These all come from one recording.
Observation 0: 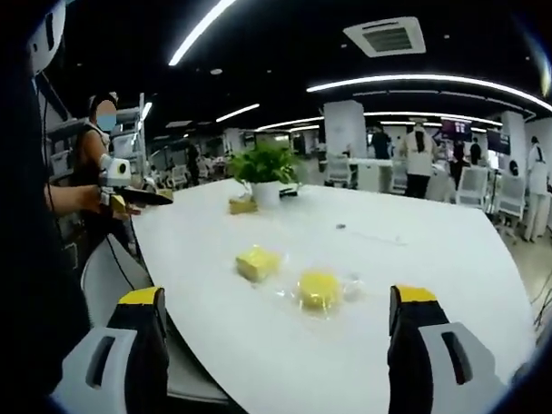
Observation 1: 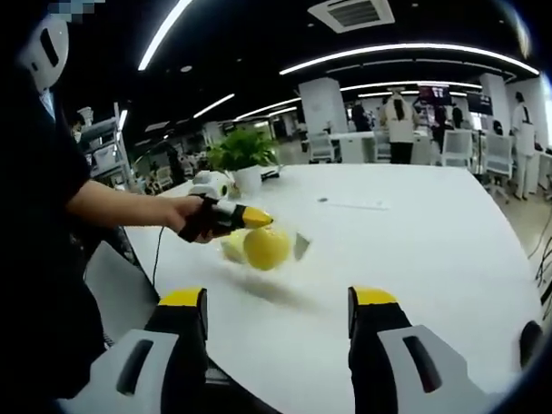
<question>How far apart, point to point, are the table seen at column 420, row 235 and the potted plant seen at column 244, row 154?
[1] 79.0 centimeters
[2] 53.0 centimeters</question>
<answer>[1] 79.0 centimeters</answer>
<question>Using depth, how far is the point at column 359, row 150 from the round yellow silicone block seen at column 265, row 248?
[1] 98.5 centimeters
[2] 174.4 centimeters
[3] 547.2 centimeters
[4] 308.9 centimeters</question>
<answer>[4] 308.9 centimeters</answer>
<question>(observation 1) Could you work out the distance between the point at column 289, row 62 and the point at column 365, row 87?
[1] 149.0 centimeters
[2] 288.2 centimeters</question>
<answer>[2] 288.2 centimeters</answer>
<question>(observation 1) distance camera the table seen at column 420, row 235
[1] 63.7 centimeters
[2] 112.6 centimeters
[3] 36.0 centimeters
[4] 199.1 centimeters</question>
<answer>[3] 36.0 centimeters</answer>
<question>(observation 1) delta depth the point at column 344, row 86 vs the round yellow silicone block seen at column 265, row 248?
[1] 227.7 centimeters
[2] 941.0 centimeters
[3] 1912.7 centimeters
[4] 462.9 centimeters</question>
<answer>[4] 462.9 centimeters</answer>
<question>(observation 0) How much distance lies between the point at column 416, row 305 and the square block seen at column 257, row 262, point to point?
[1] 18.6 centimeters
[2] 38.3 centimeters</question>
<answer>[2] 38.3 centimeters</answer>
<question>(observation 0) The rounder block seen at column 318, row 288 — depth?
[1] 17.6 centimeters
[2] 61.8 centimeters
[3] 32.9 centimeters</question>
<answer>[3] 32.9 centimeters</answer>
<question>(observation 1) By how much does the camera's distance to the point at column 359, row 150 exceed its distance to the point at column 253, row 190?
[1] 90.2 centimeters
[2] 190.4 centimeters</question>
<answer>[2] 190.4 centimeters</answer>
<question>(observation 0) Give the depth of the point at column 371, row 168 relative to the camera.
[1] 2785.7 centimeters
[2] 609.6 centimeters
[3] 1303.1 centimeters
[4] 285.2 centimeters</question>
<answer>[4] 285.2 centimeters</answer>
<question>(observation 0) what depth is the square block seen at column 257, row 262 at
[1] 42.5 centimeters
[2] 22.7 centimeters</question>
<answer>[1] 42.5 centimeters</answer>
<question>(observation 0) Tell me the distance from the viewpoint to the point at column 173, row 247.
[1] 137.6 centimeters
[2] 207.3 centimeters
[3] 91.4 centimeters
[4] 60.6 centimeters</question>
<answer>[4] 60.6 centimeters</answer>
